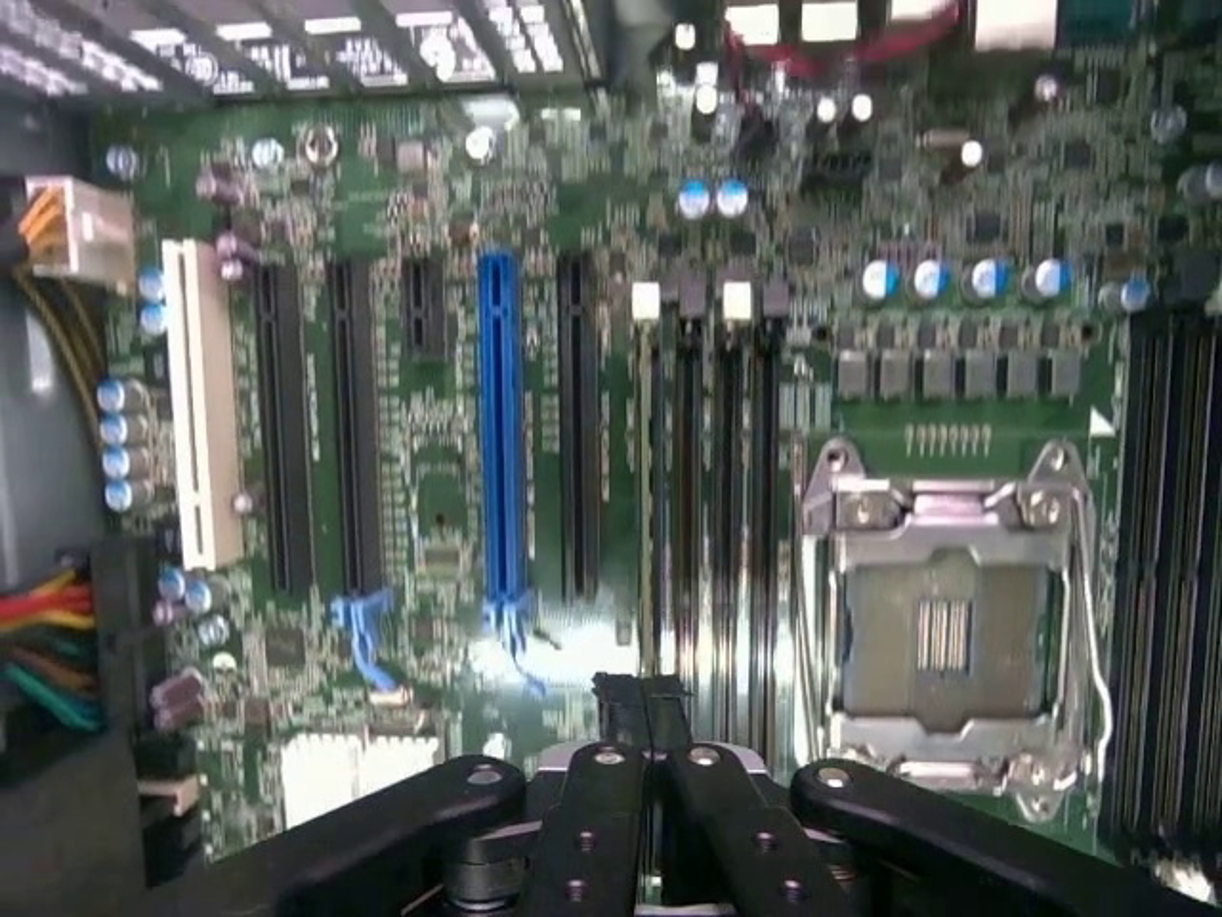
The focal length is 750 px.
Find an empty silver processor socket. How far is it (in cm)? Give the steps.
Position in the image: (946, 621)
Opposite edges: (803, 629), (1097, 631)
Apparent span = √((1097 − 803)² + (631 − 629)²) = 294 px
True span ≈ 7.6 cm
Distance = focal length × true span / apparent span = 750 × 7.6 / 294 = 19.4 cm
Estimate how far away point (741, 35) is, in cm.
17.5
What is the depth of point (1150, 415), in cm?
18.7
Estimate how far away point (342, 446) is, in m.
0.207
